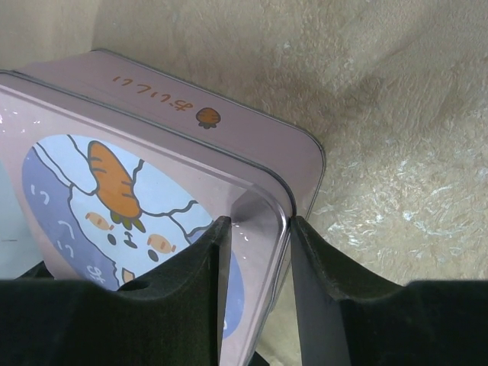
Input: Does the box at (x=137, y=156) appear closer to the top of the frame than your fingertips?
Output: Yes
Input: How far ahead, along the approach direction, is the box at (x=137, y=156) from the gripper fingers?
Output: 2.6cm
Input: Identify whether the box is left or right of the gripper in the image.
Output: Left
